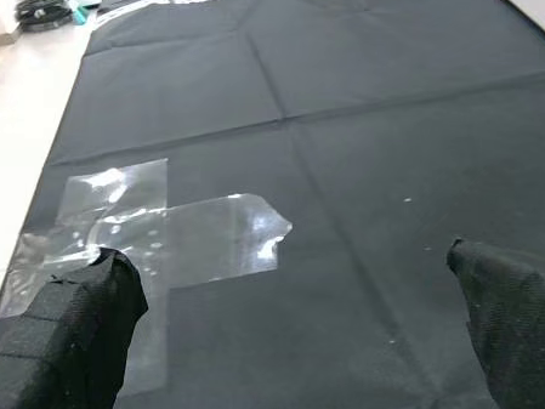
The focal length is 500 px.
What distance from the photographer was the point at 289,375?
6.58 inches

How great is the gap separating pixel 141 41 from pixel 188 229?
11.87 inches

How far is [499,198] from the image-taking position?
0.231 metres

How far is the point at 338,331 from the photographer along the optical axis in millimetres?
178

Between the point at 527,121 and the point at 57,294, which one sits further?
the point at 527,121

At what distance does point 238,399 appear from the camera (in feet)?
0.534

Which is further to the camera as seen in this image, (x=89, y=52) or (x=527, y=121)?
(x=89, y=52)

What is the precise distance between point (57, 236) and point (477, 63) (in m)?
0.293

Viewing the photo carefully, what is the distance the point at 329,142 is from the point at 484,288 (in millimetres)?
199

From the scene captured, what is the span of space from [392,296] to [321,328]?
3.0cm

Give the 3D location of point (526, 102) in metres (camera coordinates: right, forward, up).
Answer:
(0.149, 0.298, 0.059)

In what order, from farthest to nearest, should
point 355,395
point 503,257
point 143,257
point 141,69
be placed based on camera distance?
point 141,69
point 143,257
point 355,395
point 503,257

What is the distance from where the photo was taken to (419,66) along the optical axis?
359 millimetres

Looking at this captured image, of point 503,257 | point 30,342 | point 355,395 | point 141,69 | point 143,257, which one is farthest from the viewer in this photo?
point 141,69

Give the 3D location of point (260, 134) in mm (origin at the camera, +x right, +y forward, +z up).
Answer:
(-7, 300, 41)

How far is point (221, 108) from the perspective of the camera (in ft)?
1.107

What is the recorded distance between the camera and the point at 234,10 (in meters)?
0.521

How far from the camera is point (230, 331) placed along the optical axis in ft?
0.605

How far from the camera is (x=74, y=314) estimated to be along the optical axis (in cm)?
7.4

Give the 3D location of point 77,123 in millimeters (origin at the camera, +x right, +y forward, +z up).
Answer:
(-135, 346, 56)

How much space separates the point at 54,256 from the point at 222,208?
0.084 m

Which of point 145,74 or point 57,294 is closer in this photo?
point 57,294

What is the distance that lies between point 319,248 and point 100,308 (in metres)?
0.142
